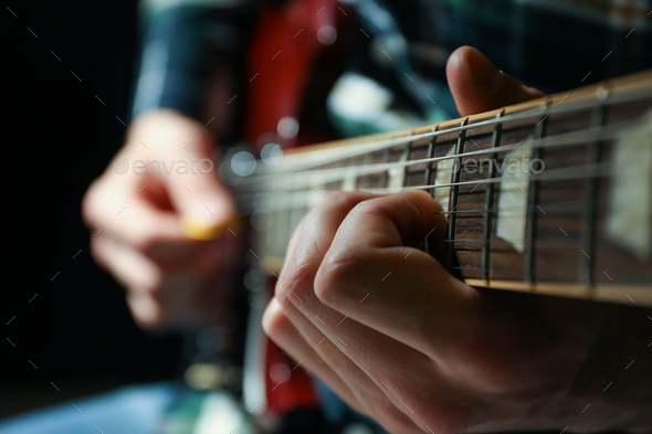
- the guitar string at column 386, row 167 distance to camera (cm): 23.9
